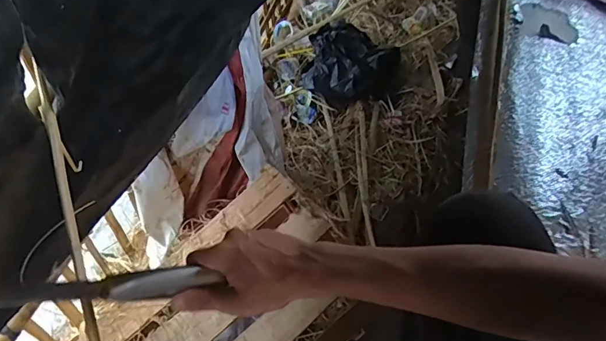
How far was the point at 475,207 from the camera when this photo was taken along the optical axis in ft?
1.51

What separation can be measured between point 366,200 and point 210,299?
870 mm

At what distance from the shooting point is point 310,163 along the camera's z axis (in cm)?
142.0

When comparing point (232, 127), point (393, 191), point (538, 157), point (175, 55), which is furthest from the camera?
point (393, 191)

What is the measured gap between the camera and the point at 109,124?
62.9cm

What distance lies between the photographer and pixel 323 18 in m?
1.77

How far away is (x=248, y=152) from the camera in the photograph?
110.8cm

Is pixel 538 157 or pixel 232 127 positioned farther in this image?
pixel 232 127

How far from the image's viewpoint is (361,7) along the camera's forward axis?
5.802 ft

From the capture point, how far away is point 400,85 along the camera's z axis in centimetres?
156.1

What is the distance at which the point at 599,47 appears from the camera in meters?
0.86

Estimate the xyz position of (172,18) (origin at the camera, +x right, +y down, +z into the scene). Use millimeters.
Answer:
(-180, -210, 628)

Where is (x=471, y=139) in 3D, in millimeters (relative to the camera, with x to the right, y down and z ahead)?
(289, -53, 797)

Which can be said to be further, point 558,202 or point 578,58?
point 578,58

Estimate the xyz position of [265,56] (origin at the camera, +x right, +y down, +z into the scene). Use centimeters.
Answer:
(-13.1, -39.7, 159.5)

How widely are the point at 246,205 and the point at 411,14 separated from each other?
112.7cm

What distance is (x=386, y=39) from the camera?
1720 millimetres

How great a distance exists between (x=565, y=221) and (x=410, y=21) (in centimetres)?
119.8

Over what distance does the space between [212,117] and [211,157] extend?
148 mm

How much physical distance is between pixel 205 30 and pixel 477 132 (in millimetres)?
481

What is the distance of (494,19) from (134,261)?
1.07m

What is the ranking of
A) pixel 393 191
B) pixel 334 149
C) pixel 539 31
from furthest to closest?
pixel 334 149 > pixel 393 191 > pixel 539 31

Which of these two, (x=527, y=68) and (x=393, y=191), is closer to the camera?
(x=527, y=68)
